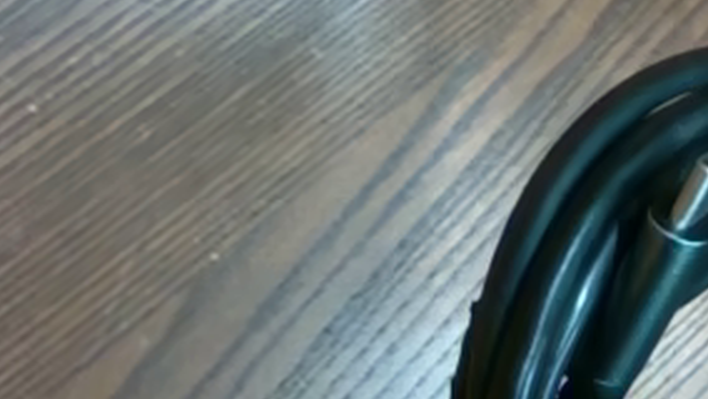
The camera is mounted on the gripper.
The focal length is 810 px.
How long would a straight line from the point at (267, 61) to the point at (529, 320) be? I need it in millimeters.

173 mm

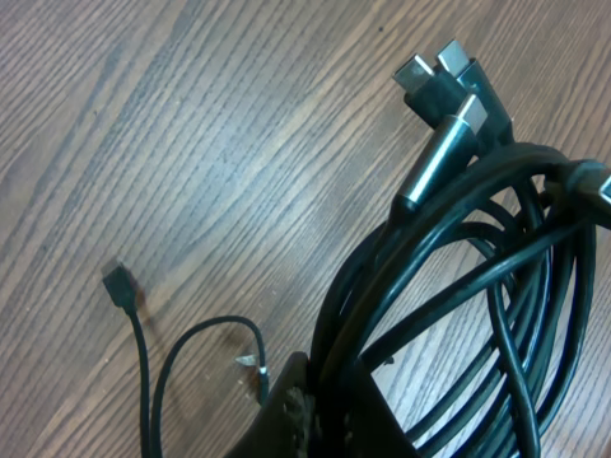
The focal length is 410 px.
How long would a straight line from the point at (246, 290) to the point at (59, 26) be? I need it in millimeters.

216 mm

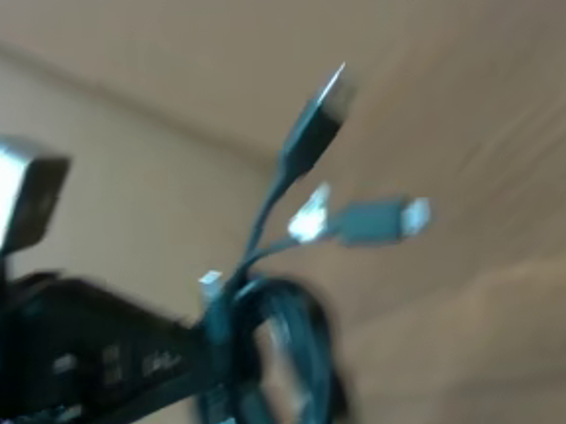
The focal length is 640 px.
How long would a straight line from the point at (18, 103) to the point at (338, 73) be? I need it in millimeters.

499 mm

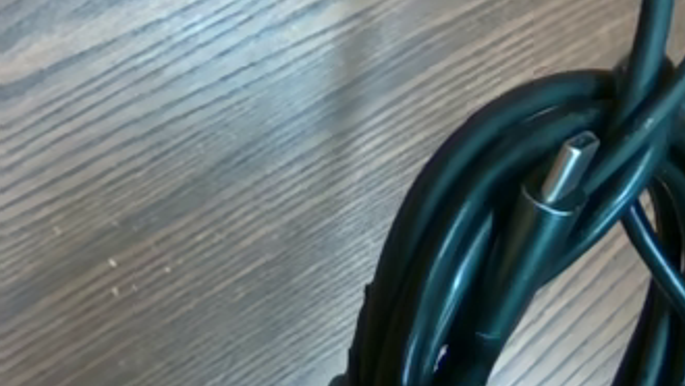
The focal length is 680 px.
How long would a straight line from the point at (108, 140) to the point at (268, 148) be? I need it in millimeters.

58 mm

